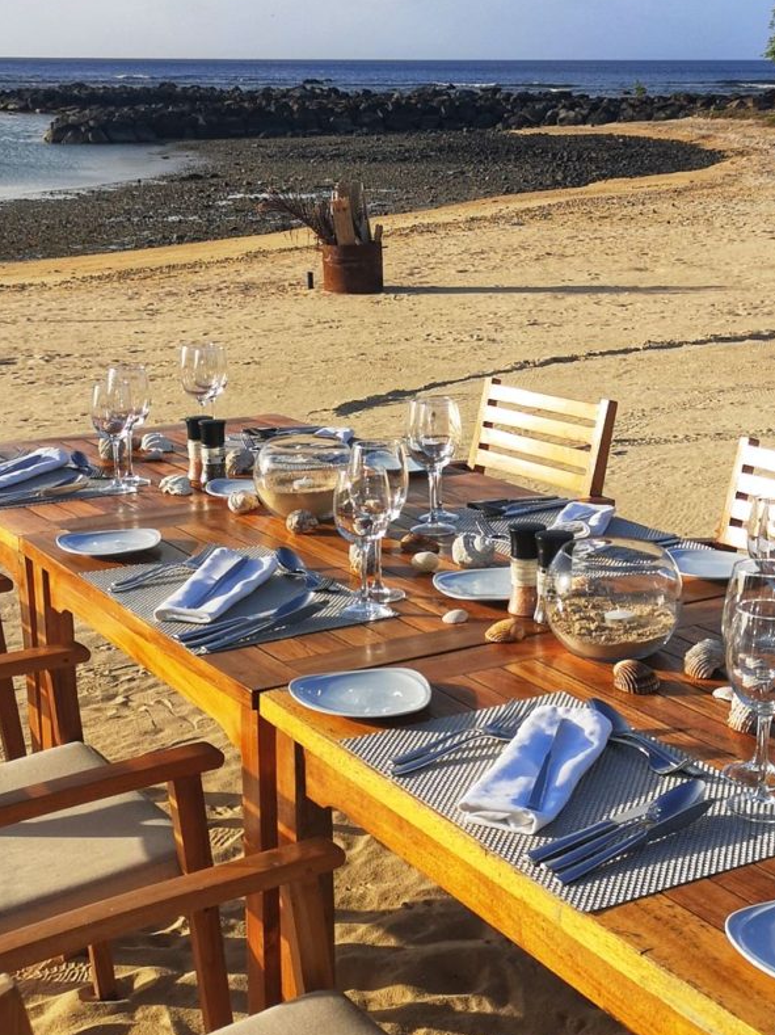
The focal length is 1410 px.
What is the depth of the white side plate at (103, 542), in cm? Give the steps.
Edge pixels: (58, 547), (161, 542)
Real size ≈ 22.1 cm
Size in pixels = √((161 - 58)² + (547 - 542)²) = 103 px
Distance from the camera = focal length · real size / size in pixels = 1410 · 22.1 / 103 = 302.5 cm
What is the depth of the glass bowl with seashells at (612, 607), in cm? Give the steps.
Edge pixels: (543, 599), (681, 599)
Real size ≈ 22.9 cm
Size in pixels = 681 - 543 = 138 px
Distance from the camera = focal length · real size / size in pixels = 1410 · 22.9 / 138 = 234.0 cm
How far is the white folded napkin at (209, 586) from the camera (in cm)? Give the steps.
Edge pixels: (183, 623), (273, 551)
Real size ≈ 21.8 cm
Size in pixels = √((273 - 183)² + (623 - 551)²) = 115 px
Distance from the camera = focal length · real size / size in pixels = 1410 · 21.8 / 115 = 267.3 cm
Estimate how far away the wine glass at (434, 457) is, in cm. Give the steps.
Edge pixels: (434, 395), (434, 538)
Real size ≈ 33.9 cm
Size in pixels = 538 - 395 = 143 px
Distance from the camera = focal length · real size / size in pixels = 1410 · 33.9 / 143 = 334.3 cm
